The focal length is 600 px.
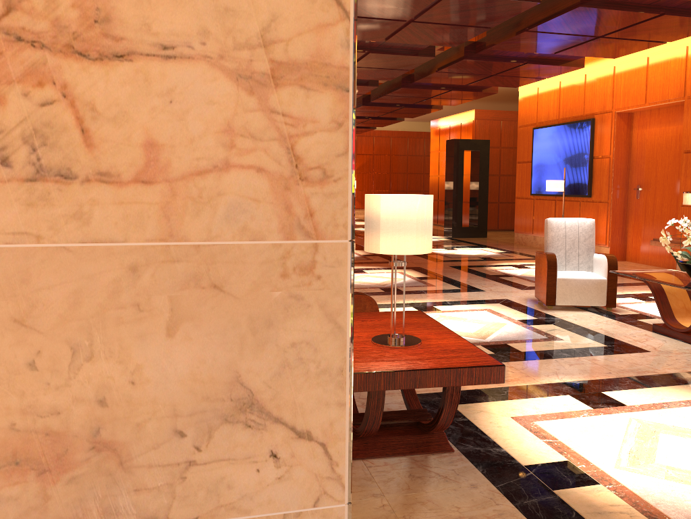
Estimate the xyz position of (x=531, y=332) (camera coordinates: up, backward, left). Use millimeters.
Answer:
(-880, -5415, -1683)

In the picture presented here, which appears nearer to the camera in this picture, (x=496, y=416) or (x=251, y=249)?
(x=251, y=249)

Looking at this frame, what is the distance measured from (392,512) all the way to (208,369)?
1511 millimetres

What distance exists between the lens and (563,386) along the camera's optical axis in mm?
3957

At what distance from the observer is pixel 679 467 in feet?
9.27

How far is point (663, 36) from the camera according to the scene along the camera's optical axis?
7.76m

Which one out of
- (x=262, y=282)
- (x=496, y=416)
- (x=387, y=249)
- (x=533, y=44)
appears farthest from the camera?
(x=533, y=44)

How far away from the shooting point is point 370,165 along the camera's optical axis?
86.9 ft

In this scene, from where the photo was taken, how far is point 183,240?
47.8 inches

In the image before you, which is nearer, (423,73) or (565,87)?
(423,73)

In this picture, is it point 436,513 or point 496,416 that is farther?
point 496,416

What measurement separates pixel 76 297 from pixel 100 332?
0.28 ft

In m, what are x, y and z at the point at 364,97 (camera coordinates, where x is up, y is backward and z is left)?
(3.43, -14.89, -0.46)

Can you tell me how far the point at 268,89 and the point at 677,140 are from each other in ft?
33.2

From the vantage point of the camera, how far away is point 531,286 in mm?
7904

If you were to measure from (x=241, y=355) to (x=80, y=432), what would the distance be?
348 millimetres

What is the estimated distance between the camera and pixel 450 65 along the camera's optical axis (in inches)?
387

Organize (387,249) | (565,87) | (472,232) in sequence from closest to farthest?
(387,249) < (565,87) < (472,232)

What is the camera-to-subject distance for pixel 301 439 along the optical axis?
1.31 metres

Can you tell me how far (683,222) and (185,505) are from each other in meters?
5.44

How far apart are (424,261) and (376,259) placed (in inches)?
33.2

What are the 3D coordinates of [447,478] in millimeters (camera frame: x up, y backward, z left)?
(-1095, -2704, -459)

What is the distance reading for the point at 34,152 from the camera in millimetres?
1132
